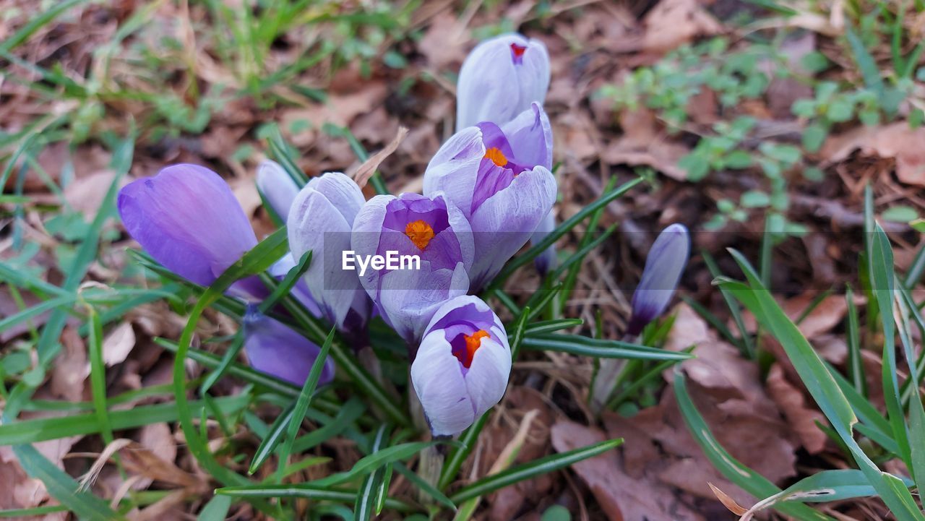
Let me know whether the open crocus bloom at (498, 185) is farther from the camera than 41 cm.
no

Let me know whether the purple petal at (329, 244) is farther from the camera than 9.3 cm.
yes

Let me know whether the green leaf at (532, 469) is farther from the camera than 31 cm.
no

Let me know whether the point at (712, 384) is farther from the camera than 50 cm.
no

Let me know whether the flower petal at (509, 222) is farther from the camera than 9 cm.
yes

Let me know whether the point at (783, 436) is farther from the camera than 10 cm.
yes

